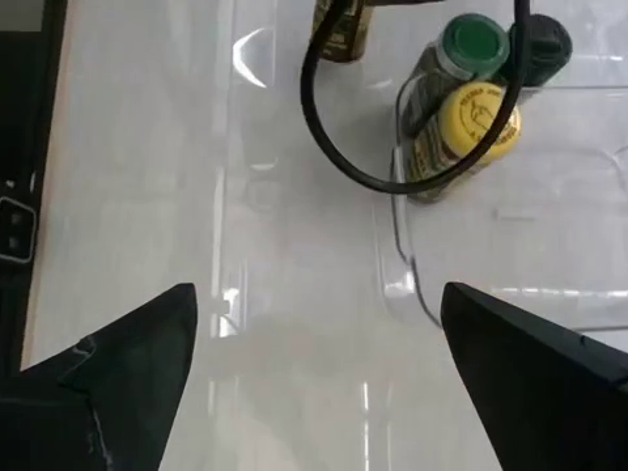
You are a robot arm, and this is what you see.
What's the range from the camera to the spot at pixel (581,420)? Roughly 0.069 metres.
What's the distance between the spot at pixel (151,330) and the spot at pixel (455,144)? Roughly 0.232 metres.
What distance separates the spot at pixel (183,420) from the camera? Roughly 0.312 metres.
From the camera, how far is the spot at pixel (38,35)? Roughly 0.369 metres.
